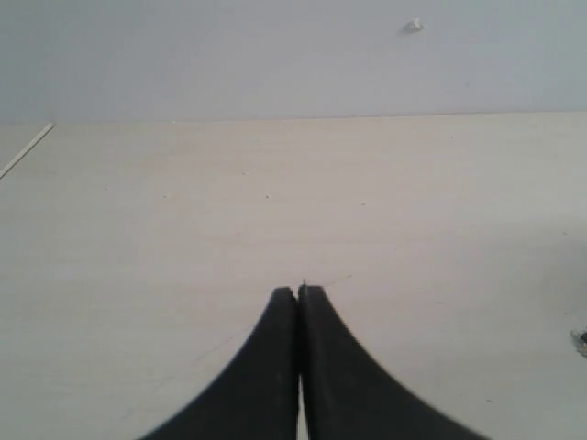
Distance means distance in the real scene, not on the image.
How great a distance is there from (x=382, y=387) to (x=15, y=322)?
0.388 meters

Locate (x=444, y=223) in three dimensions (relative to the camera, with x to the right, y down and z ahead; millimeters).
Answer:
(154, 24, 457)

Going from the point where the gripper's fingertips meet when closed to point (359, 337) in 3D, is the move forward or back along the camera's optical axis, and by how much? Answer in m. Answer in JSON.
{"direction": "forward", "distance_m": 0.223}

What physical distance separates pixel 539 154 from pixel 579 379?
33.5 cm

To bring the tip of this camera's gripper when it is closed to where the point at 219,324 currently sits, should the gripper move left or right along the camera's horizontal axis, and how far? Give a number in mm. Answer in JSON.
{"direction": "left", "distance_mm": 59}

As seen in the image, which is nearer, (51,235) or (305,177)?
(51,235)

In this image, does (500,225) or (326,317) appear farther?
(500,225)

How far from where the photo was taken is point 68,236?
1.518ft

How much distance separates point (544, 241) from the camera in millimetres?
429

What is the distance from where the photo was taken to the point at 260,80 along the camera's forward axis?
2.138 feet

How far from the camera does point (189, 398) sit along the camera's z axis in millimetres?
308

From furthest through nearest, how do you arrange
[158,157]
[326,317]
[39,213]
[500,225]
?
1. [158,157]
2. [39,213]
3. [500,225]
4. [326,317]

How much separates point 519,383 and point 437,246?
14.5 cm

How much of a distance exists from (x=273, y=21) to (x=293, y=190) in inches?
9.47

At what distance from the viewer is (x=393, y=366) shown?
32.2cm

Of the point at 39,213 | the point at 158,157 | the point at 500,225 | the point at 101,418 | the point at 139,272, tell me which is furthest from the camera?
the point at 158,157

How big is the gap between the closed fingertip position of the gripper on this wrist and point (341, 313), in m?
0.254

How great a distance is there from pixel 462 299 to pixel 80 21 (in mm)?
577

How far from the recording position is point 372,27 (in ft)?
1.981

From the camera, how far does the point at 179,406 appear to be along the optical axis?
30.3 cm

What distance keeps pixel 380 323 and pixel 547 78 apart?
0.489 meters

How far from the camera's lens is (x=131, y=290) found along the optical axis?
0.395m

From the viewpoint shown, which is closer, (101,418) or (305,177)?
(101,418)

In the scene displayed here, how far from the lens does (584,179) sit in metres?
0.516

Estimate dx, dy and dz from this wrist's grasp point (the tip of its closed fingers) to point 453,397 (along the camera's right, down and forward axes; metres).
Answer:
(0.105, 0.099, 0.181)

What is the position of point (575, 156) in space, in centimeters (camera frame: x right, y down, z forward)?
(34.9, -5.3, 56.1)

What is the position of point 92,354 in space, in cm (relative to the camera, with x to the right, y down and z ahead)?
(-14.9, 11.5, 34.0)
